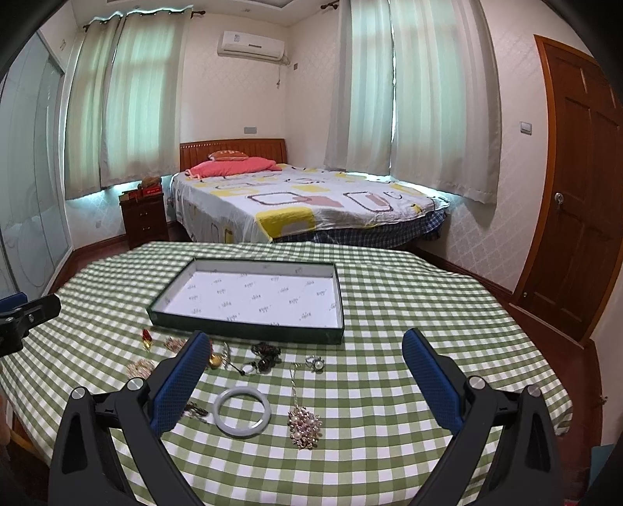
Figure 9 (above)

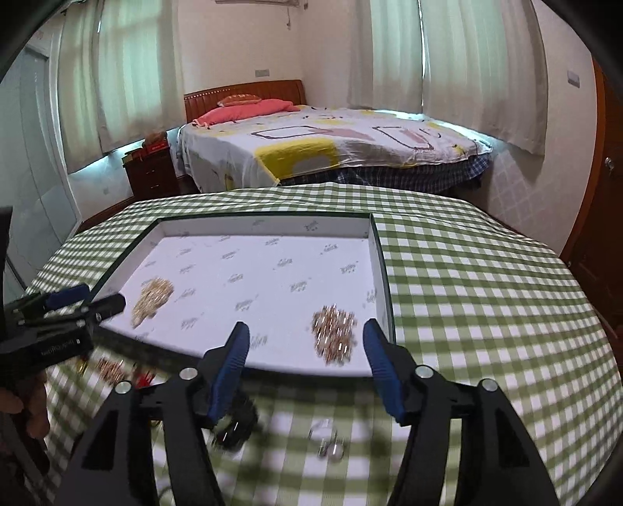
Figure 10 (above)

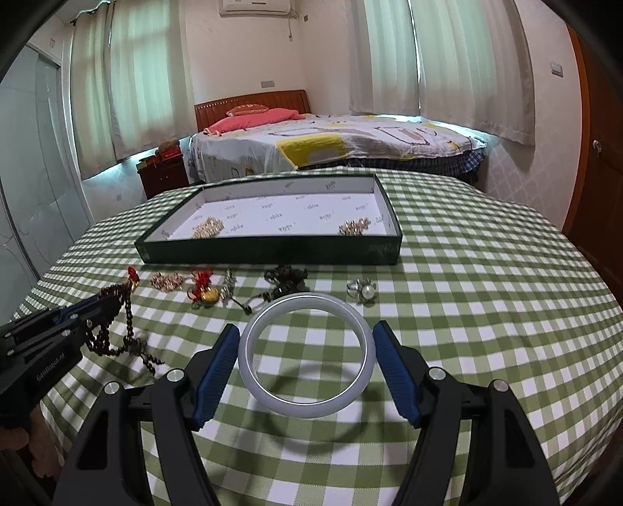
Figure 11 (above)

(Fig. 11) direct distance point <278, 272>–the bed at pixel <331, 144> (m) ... 0.56
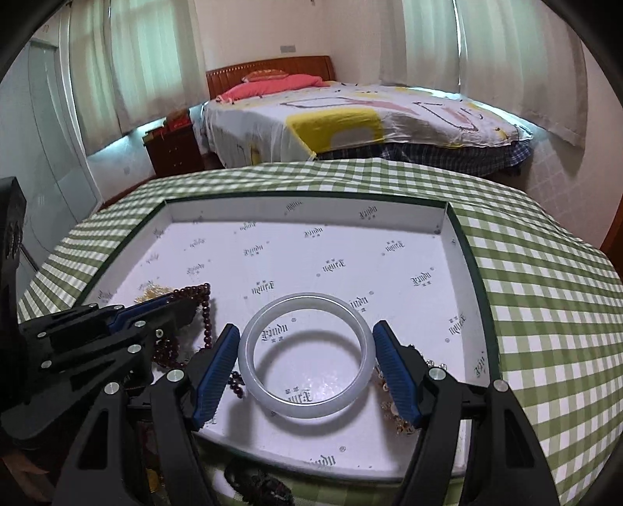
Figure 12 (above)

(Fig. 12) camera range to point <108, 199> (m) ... 1.84
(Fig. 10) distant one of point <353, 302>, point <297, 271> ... point <297, 271>
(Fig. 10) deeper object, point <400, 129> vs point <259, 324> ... point <400, 129>
